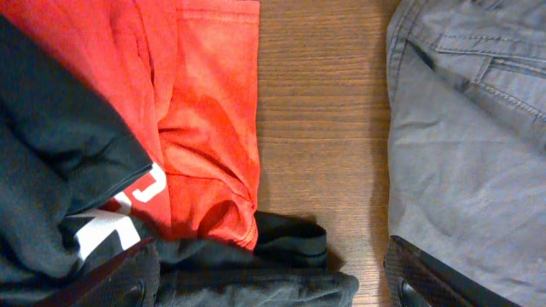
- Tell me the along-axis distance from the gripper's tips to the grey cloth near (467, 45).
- roughly 140 mm
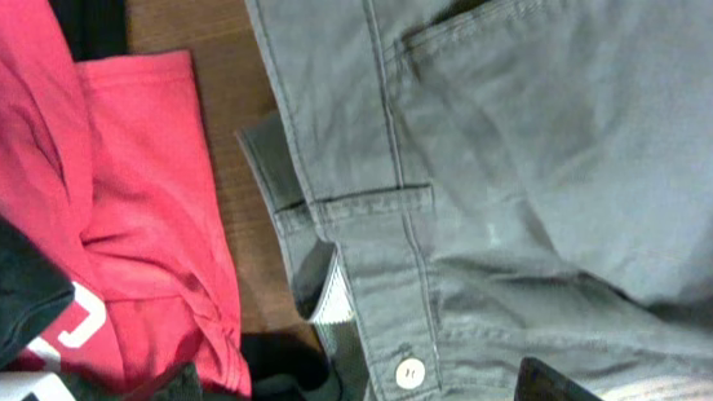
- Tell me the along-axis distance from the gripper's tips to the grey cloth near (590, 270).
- roughly 117 mm
